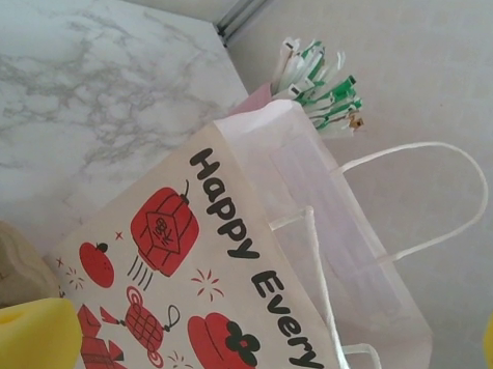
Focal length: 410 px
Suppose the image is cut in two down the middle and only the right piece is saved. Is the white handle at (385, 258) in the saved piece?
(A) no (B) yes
B
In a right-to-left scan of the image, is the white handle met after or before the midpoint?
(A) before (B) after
A
